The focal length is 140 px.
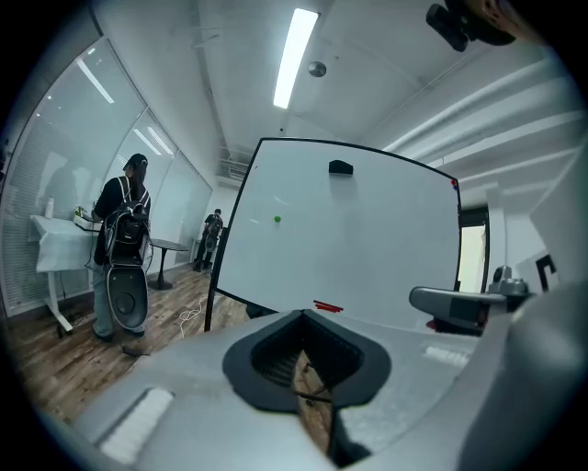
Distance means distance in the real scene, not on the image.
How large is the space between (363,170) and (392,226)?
303mm

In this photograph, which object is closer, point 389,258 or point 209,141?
point 389,258

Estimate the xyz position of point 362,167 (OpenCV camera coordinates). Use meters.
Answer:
(0.322, -0.347, 0.603)

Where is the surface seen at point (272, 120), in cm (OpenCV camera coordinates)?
(-44.9, -213.9, 206.2)

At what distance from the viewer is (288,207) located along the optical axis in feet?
2.085

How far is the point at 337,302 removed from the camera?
54.3 centimetres

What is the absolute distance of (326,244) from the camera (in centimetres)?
58.4

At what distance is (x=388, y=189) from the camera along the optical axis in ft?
1.869

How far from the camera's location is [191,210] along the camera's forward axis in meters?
2.955

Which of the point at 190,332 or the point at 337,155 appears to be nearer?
the point at 337,155

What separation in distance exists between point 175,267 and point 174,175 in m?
2.414

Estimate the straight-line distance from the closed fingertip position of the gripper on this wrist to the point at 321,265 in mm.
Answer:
479

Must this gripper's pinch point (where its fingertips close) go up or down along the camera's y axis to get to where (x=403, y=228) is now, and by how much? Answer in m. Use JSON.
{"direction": "up", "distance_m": 0.097}

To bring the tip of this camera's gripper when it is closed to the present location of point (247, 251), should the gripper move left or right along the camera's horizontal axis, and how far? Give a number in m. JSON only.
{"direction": "left", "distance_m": 0.243}

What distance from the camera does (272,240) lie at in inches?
24.62

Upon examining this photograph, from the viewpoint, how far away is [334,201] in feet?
1.981

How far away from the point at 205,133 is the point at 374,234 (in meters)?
3.582

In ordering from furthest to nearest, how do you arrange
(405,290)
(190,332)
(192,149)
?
(192,149)
(190,332)
(405,290)

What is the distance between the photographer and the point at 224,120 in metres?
2.151

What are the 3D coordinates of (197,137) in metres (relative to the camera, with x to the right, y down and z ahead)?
(-1.983, -2.002, 2.034)

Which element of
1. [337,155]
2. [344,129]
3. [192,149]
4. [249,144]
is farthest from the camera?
[249,144]

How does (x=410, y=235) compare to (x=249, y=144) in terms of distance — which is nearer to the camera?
(x=410, y=235)

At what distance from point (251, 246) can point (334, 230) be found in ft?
1.283

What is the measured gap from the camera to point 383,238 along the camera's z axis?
0.547 meters

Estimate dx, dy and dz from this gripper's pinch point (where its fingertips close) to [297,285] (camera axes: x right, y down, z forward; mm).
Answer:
(-7, 152, 470)

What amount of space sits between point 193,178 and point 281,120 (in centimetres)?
227.7

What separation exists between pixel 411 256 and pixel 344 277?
0.322m
